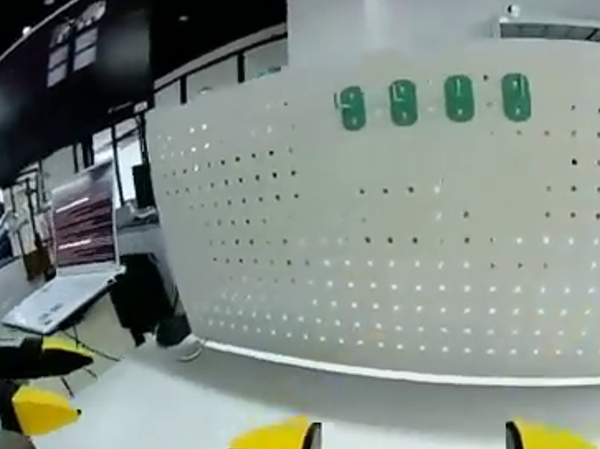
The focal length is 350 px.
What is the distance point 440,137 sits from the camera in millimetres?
292

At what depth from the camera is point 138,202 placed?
2787 mm

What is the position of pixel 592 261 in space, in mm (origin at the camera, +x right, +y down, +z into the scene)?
(267, 30, 240)

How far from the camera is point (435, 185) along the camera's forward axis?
0.305 metres

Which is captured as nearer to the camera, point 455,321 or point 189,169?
point 455,321

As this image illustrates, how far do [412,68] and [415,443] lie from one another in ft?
1.179

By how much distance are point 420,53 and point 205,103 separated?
0.268 metres

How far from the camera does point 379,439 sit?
0.294 m

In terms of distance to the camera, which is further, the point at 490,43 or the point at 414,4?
the point at 414,4

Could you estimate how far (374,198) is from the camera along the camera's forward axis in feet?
1.117

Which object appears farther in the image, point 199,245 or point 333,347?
point 199,245

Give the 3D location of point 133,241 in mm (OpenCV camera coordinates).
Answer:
(-1454, 106, 2761)

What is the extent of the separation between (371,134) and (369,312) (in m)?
0.195

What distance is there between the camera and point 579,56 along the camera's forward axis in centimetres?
20.6

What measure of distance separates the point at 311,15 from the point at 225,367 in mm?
2926

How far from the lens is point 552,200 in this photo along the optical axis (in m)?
0.251

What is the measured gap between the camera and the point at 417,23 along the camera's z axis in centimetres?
237.9

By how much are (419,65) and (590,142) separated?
0.172 meters

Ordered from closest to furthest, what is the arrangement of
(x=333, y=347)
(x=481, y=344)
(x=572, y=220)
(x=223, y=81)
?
(x=572, y=220) < (x=481, y=344) < (x=333, y=347) < (x=223, y=81)

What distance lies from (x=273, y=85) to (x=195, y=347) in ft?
1.402

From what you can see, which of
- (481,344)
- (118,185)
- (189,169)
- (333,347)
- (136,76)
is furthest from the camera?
(118,185)

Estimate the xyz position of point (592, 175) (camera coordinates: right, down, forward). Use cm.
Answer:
(24.9, -5.2, 22.5)

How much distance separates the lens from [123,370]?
0.522m
